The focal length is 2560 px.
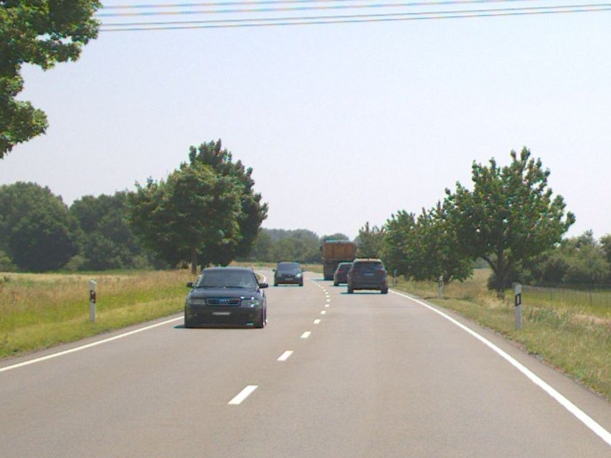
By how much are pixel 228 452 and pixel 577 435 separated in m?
3.78

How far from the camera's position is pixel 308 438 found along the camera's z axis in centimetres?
2147

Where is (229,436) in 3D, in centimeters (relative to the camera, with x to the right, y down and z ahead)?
(-64, 173, 2147)

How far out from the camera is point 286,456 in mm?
19618

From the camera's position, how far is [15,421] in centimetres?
2319

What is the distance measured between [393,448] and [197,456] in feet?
5.92

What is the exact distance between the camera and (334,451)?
19.7 metres

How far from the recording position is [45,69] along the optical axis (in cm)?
4217

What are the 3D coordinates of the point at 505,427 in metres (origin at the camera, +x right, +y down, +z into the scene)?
(1.81, 1.78, 23.01)

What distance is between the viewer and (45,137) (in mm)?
42672

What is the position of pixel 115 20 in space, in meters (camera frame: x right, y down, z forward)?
(-3.08, -3.36, 41.89)

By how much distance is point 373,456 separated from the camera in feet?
63.8

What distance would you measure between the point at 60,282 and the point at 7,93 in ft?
79.1

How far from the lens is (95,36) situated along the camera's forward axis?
4191 cm

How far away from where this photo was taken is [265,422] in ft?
77.5
